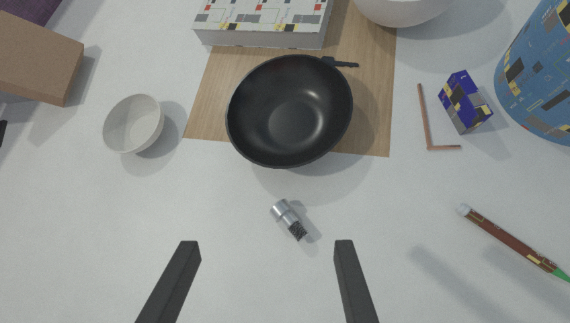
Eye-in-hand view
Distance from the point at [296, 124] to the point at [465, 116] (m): 0.180 m
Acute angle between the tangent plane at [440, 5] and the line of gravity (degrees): 8 degrees
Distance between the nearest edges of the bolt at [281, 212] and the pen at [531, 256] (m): 0.145 m
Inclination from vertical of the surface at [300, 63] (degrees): 27 degrees
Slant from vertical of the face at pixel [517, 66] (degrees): 5 degrees
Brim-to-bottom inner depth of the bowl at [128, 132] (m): 0.026 m
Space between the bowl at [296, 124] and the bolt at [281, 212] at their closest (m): 0.033 m
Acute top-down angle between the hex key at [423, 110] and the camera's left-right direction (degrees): 88 degrees
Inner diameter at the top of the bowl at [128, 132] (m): 0.089 m
